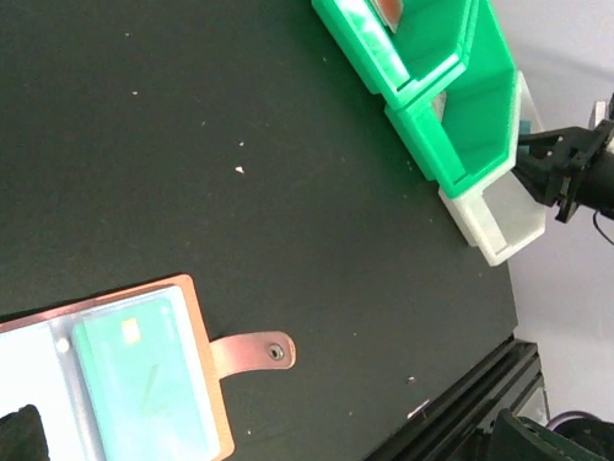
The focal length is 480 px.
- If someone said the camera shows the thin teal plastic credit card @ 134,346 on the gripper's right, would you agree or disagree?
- disagree
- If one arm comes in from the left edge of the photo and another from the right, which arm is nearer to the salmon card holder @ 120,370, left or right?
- left
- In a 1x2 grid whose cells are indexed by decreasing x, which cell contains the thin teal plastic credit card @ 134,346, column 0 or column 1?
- column 1
